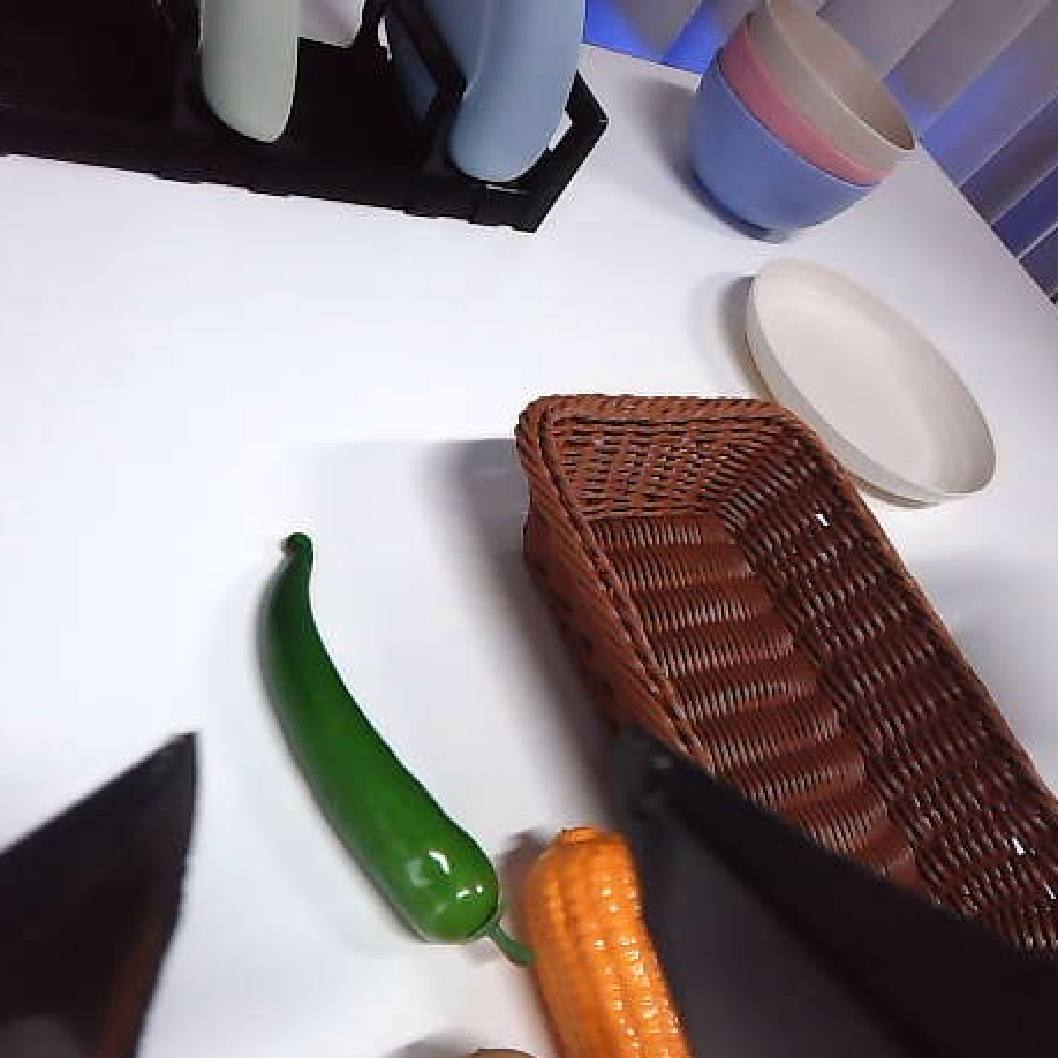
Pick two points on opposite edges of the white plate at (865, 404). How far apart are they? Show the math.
True size: about 20.3 cm
Opposite edges: (754, 275), (976, 490)
Apparent size = sqrt((976 - 754)^2 + (490 - 275)^2) = 309 px
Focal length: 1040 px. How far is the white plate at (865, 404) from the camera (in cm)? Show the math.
Distance from the camera = focal length * true size / apparent size = 1040 * 20.3 / 309 = 68.3 cm
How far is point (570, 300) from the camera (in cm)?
62.4
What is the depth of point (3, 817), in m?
0.318
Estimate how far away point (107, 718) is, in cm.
35.0
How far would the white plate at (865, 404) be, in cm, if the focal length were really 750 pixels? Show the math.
Distance from the camera = focal length * true size / apparent size = 750 * 20.3 / 309 = 49.3 cm
